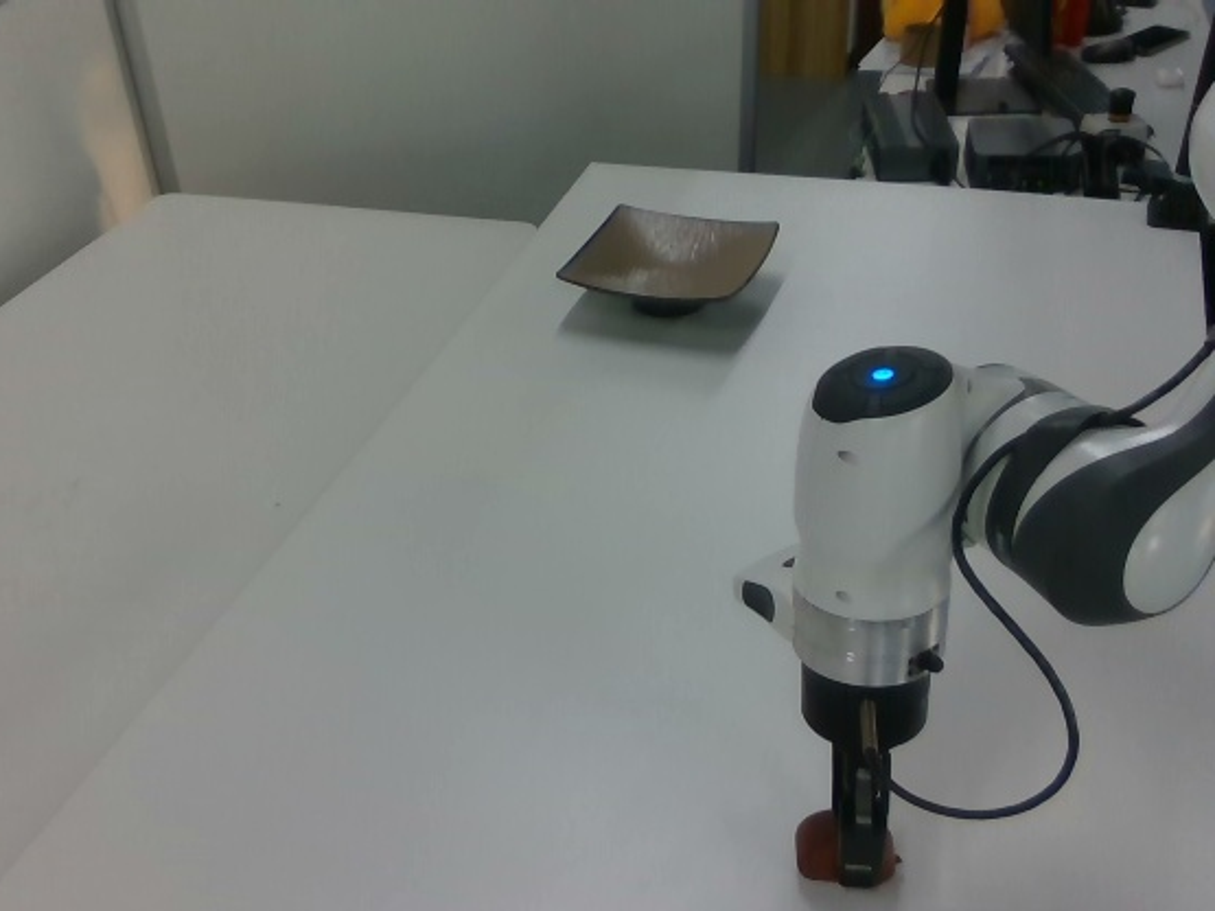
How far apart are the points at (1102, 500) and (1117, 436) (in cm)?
4.3
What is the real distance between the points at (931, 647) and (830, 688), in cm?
6.3
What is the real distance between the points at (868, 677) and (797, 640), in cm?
4.7
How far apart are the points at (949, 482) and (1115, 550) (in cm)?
8.7
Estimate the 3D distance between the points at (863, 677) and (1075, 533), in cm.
14.9
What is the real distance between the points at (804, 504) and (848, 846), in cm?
22.1
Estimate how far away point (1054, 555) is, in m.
0.663
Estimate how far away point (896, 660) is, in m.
0.739
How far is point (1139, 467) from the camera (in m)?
0.649
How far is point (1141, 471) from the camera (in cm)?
64.4
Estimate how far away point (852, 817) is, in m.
0.781
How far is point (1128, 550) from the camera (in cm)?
64.4
